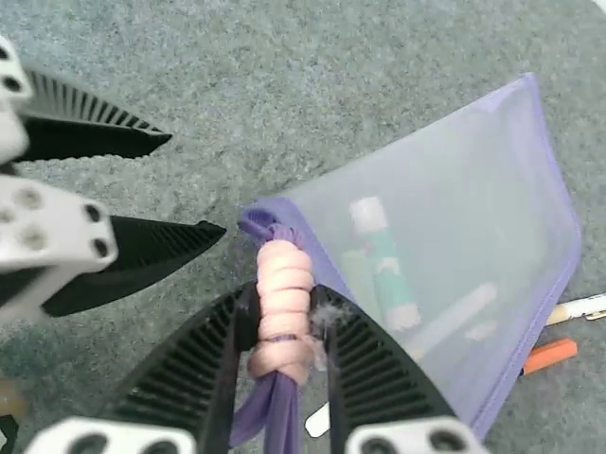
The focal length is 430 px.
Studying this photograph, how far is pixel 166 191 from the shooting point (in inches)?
10.77

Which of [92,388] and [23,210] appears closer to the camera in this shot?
[23,210]

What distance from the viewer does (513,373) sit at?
259mm

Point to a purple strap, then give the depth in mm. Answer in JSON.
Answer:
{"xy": [260, 416], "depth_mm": 111}

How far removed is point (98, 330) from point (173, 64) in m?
0.186

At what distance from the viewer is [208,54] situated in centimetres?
31.0

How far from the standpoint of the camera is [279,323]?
4.68 inches

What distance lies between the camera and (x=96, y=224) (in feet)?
0.389

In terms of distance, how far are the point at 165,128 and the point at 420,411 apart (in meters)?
0.258

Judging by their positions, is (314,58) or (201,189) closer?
(201,189)

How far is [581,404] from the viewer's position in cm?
26.2

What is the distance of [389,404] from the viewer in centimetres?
8.5

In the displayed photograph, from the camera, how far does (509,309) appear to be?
0.276 metres

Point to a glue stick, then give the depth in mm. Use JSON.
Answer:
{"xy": [383, 260], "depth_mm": 275}

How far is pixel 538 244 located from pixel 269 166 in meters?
0.191

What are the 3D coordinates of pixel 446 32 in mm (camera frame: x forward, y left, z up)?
(344, -107, 156)

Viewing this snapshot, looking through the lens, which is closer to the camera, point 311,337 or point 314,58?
point 311,337

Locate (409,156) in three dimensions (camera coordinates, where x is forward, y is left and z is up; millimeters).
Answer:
(304, -69, 51)

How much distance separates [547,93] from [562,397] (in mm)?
225
